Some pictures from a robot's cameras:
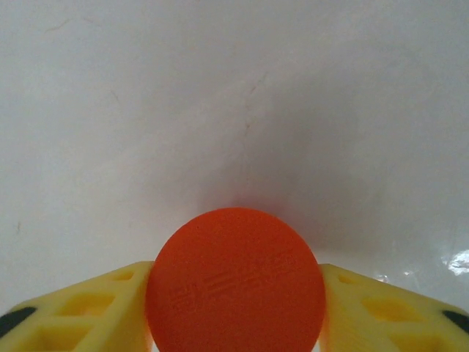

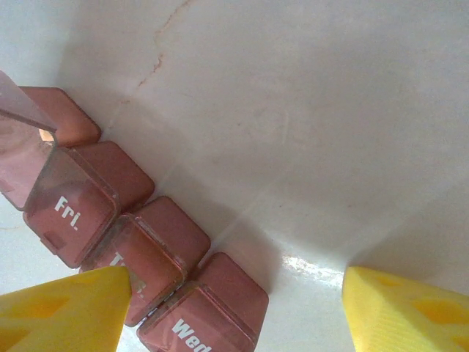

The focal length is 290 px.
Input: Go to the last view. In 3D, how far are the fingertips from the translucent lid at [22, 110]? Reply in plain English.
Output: About 0.083 metres straight-line.
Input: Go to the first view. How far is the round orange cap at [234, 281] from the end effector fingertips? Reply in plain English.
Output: It measures 0.015 metres.
